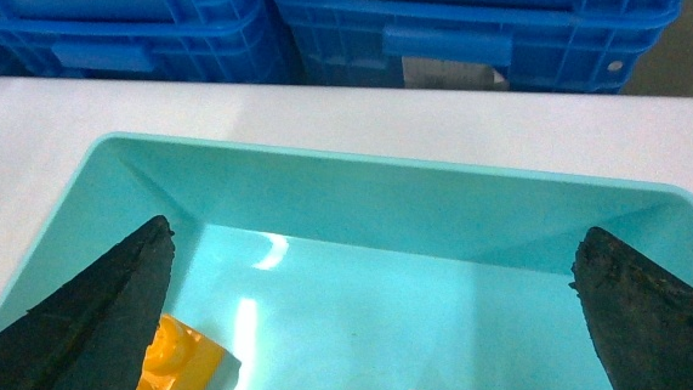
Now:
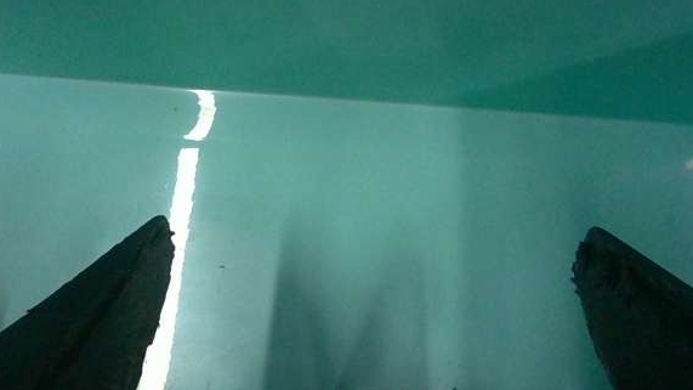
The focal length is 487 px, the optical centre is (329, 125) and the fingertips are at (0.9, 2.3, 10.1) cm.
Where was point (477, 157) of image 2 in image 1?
[482, 287]
